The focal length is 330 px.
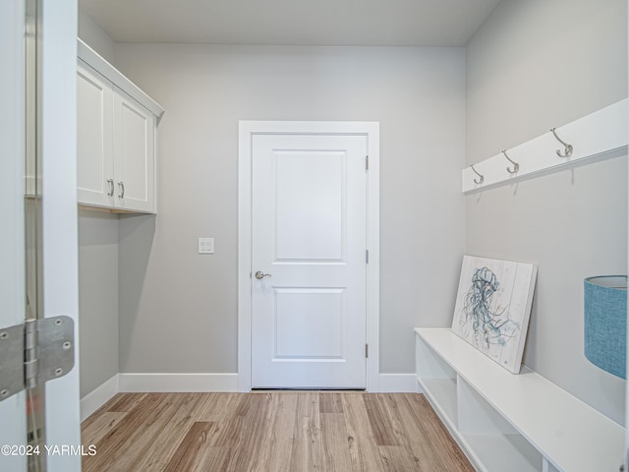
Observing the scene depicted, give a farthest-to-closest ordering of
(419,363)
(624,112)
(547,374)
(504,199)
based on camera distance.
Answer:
(419,363)
(504,199)
(547,374)
(624,112)

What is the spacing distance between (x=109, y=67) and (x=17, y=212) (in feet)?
5.94

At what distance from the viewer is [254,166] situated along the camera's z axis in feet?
8.18

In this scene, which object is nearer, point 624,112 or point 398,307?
point 624,112

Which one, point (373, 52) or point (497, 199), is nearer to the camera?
point (497, 199)

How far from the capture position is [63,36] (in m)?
0.54

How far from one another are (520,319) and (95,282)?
8.67ft

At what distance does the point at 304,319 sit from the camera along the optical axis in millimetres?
2514

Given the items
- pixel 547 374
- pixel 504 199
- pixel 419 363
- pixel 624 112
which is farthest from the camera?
pixel 419 363

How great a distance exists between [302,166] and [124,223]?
1.41 metres

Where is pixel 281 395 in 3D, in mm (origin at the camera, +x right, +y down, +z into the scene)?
(-243, 1180, 2416)

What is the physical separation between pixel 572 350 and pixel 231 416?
1966mm

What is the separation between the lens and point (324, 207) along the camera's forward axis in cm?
249

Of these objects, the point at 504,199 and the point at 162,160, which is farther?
the point at 162,160

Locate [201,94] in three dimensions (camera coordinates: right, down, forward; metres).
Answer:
(-0.85, -1.07, 2.48)

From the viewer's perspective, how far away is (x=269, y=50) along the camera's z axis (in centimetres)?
247

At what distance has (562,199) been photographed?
153cm

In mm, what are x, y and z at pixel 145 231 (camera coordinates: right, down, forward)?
(-1277, -34, 2479)

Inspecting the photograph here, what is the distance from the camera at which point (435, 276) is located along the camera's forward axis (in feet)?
8.20

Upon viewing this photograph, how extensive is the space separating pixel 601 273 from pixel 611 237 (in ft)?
0.50

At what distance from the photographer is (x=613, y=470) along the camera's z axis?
3.42 ft

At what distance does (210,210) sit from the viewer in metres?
2.49

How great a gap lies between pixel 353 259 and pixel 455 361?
97cm
